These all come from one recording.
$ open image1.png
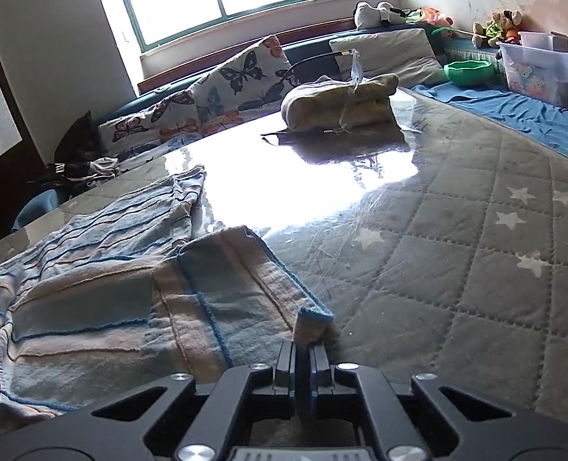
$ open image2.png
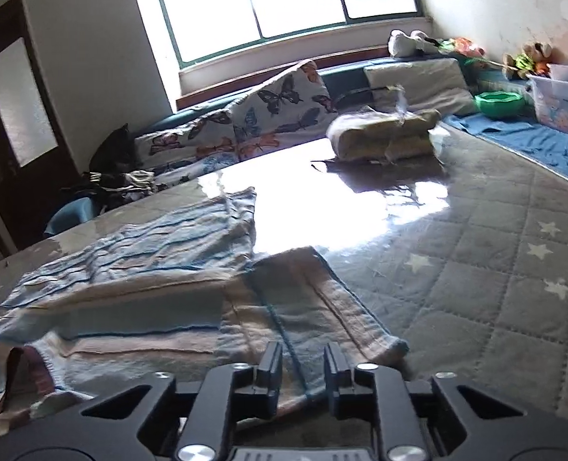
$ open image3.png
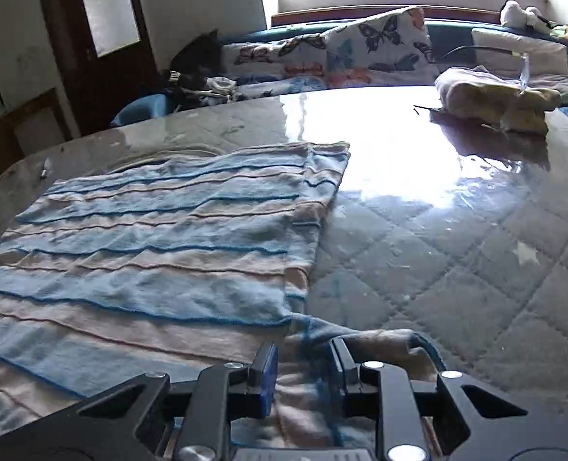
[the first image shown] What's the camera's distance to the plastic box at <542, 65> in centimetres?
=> roughly 109.4 cm
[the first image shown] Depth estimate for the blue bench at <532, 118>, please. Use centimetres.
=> roughly 106.6 cm
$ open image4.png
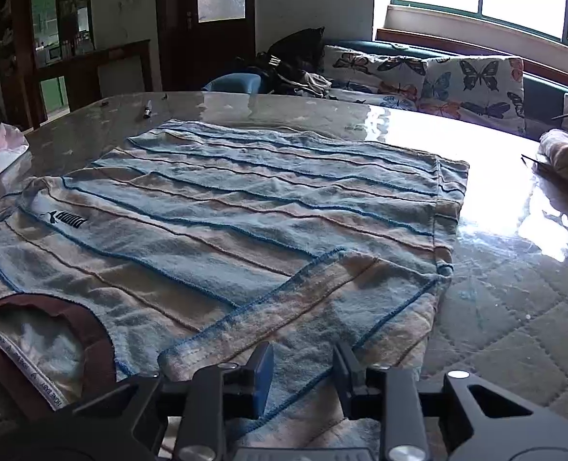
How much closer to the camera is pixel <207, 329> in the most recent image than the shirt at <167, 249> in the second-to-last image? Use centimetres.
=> 8.3 cm
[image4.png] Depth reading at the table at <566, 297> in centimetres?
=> roughly 20.0 cm
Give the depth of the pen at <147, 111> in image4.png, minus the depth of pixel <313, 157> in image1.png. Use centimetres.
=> 20.1 cm
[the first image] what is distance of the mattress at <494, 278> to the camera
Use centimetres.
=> roughly 17.7 cm
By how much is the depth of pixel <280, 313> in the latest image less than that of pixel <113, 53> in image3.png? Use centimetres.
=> 209.8 cm
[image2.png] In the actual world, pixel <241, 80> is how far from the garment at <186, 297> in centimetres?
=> roughly 231.4 cm
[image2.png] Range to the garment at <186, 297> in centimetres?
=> roughly 26.7 cm
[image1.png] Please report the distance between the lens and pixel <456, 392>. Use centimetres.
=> roughly 7.3 cm
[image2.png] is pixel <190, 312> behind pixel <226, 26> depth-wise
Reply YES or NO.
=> NO
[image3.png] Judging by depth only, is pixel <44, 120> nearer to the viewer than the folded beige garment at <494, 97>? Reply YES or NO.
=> NO
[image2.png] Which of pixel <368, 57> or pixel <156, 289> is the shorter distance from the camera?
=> pixel <156, 289>
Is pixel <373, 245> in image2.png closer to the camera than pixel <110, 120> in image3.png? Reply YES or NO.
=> YES
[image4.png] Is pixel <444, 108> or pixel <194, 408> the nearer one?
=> pixel <194, 408>
